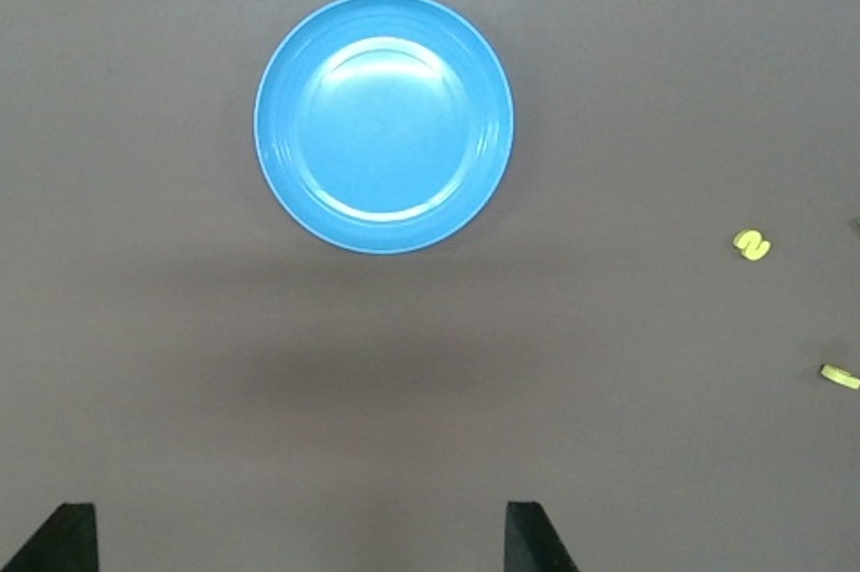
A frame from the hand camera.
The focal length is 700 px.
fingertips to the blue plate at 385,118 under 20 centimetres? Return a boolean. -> False
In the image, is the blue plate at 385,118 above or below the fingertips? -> Above
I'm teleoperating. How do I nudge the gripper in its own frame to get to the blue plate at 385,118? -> Right 4.0 centimetres, then up 13.6 centimetres, then forward 39.4 centimetres
